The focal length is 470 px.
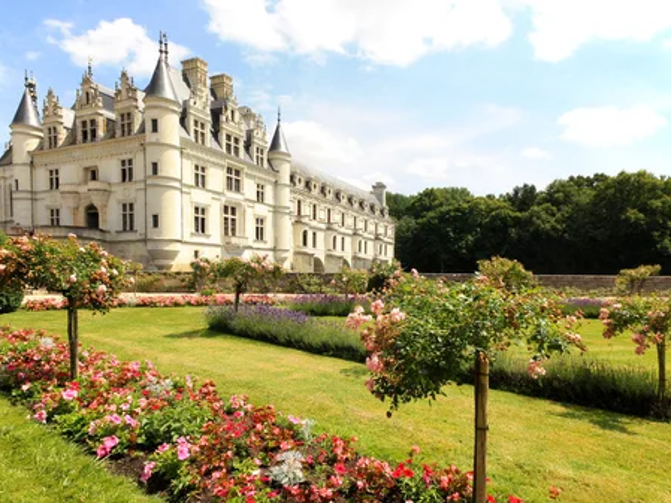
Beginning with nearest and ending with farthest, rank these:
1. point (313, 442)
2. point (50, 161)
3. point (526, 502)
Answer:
point (526, 502) < point (313, 442) < point (50, 161)

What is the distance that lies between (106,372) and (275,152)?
116 ft

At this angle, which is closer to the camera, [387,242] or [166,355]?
[166,355]

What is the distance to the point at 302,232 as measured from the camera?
4445 centimetres

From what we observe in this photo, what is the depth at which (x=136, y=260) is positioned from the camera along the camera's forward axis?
95.5ft

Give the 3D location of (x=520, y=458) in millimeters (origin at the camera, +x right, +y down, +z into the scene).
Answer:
(1893, 2122, 4817)

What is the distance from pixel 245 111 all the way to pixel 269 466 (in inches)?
1469

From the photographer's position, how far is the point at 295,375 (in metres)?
8.16

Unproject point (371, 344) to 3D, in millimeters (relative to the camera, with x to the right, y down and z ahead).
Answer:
(257, 665, 3378)

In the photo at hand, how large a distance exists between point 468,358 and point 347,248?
51263 millimetres

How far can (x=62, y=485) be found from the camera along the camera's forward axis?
3958 mm

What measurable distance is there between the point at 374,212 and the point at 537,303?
201 ft

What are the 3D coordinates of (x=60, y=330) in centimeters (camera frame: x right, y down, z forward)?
(-662, 191, 1130)

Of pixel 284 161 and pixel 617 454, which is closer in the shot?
pixel 617 454

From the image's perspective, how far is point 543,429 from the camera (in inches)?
228

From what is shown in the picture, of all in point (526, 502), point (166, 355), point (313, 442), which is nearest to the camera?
point (526, 502)

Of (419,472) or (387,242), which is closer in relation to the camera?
(419,472)

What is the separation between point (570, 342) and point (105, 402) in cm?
490

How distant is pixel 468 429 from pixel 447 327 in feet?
10.4

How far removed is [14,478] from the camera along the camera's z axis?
4057 mm

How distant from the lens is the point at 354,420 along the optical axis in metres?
5.91

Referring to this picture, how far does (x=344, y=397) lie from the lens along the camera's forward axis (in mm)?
6860

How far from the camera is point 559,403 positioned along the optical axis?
6981 millimetres
